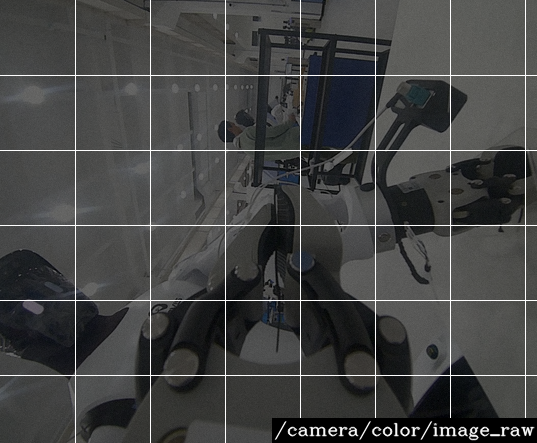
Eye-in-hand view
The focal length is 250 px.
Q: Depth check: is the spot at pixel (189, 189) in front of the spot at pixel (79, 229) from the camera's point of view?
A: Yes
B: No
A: B: No
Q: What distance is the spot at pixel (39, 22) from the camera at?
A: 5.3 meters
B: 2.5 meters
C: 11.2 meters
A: B: 2.5 meters
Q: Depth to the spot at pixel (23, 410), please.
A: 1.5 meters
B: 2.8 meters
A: B: 2.8 meters
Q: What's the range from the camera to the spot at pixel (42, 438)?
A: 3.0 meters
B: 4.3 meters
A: A: 3.0 meters
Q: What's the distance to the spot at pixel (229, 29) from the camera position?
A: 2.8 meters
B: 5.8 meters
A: B: 5.8 meters
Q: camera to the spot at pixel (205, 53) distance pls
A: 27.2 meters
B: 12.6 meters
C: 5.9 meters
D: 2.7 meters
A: C: 5.9 meters
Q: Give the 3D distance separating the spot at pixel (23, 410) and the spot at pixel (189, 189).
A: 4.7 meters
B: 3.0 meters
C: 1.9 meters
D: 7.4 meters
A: A: 4.7 meters
